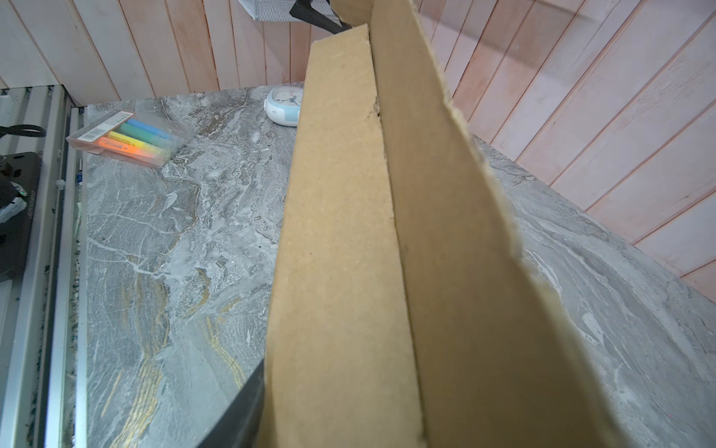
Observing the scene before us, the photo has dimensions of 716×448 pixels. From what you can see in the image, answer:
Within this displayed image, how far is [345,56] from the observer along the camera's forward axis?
0.170 metres

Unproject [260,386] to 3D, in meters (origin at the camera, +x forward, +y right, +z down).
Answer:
(0.070, -0.022, 0.044)

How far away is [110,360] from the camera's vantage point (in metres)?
0.219

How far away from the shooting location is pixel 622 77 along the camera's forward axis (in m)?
0.383

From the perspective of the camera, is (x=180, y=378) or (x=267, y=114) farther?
(x=267, y=114)

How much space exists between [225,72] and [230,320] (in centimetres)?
57.1

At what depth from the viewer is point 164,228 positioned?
0.310m

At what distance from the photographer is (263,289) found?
0.278 meters

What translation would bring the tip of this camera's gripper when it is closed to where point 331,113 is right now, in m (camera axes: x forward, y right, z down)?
(0.043, -0.004, -0.104)

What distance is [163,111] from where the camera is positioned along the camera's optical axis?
467 mm

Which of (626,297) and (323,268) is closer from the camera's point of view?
(323,268)

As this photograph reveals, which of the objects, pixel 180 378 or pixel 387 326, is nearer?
pixel 387 326

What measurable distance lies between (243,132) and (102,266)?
281mm

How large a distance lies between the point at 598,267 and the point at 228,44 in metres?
0.795

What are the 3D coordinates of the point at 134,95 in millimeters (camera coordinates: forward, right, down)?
(541, -442, -248)

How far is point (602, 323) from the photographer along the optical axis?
0.310 m

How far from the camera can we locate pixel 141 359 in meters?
0.223

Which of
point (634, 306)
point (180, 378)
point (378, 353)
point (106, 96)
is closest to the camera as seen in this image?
point (378, 353)

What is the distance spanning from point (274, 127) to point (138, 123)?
0.216 meters

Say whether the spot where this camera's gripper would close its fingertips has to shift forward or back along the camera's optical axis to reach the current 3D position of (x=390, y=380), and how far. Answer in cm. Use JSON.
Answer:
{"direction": "back", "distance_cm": 3.1}

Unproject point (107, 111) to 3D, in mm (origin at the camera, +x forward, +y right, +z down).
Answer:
(442, -409, -176)

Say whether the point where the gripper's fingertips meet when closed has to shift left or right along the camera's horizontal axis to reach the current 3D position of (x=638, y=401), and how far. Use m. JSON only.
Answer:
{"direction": "right", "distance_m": 0.309}

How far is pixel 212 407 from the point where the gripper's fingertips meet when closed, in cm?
18.2

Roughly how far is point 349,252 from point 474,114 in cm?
62.3

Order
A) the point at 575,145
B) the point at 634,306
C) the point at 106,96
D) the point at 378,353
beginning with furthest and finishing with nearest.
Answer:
the point at 106,96
the point at 575,145
the point at 634,306
the point at 378,353

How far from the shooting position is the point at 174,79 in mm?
560

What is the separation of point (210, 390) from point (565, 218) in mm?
559
